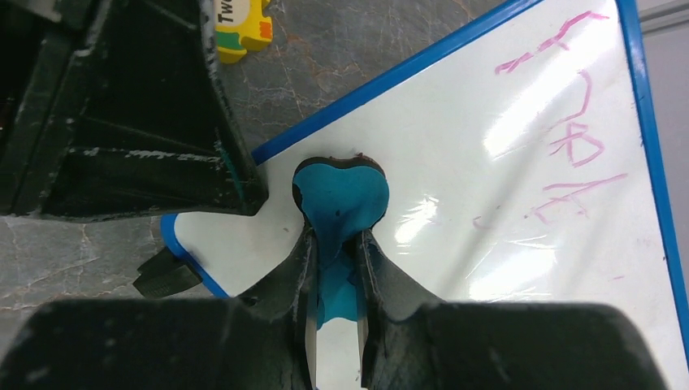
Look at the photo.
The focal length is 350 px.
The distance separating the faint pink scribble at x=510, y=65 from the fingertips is 9.5 cm.
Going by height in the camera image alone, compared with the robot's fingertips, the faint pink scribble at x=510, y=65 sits higher.
